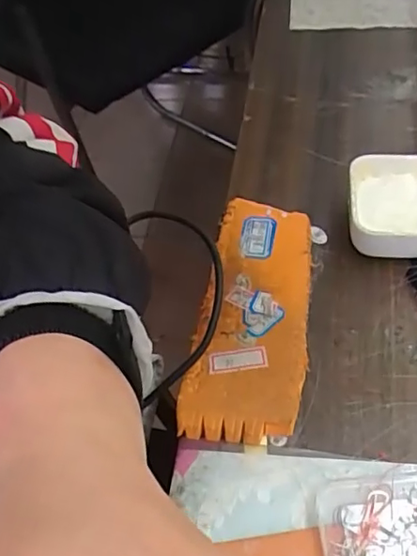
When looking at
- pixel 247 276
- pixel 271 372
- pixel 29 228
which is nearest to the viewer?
pixel 29 228

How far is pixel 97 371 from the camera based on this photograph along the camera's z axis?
7.95 inches

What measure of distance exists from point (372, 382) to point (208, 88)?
1809 millimetres

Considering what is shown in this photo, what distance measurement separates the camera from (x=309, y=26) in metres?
0.630

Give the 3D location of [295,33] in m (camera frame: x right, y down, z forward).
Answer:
(0.097, -0.267, 0.645)

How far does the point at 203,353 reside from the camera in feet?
1.107

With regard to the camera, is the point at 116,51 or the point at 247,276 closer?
the point at 247,276

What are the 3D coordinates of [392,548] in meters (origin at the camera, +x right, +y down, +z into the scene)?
(0.089, 0.131, 0.257)

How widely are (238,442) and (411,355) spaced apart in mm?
120

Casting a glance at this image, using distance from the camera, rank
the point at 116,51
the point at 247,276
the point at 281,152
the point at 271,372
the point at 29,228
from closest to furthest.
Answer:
1. the point at 29,228
2. the point at 271,372
3. the point at 247,276
4. the point at 281,152
5. the point at 116,51

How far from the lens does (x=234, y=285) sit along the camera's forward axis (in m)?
0.374

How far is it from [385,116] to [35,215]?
0.360m

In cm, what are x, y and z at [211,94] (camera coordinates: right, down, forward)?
(1.5, -62.5, 200.8)

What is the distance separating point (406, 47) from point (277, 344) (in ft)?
1.343

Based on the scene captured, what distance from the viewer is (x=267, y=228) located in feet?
1.321

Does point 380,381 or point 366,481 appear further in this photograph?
point 380,381

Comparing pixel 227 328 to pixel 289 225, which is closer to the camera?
pixel 227 328

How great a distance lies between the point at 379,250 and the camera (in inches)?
15.04

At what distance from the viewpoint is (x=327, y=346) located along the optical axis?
0.347 m

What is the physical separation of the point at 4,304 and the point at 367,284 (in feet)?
0.808

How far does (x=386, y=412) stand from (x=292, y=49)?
496mm

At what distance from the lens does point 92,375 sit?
0.651 ft

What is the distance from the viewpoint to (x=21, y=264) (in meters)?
0.239
